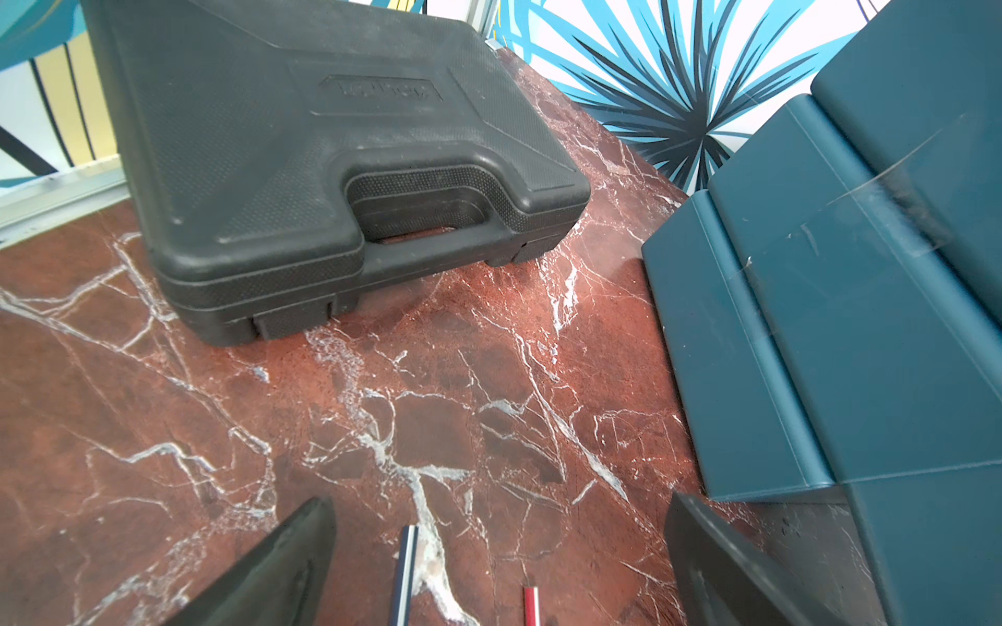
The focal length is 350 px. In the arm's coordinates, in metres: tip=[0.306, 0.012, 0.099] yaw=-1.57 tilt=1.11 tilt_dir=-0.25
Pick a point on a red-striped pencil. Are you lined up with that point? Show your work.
Red-striped pencil: pixel (530, 590)
Spot straight below the gripper: (419, 529)
Gap right in the picture ≈ 0.054 m
Gap up in the picture ≈ -0.023 m
Picture right, in the arm's axes = (cos(yaw), sin(yaw)) = (cos(-1.57), sin(-1.57)) = (0.001, -1.000)
Picture up, in the arm's axes = (-sin(yaw), cos(yaw)) = (1.000, 0.001)
Move = gap right × picture right + gap up × picture up = 0.054 × (0.001, -1.000) + (-0.023) × (1.000, 0.001) = (-0.023, -0.054) m
Goal = tip + move = (0.306, 0.012) + (-0.023, -0.054) = (0.283, -0.042) m
Length of the move = √((-0.023)² + (-0.054)²) = 0.059 m
Lined up (within 0.02 m)? 0.059 ≥ 0.02, so no
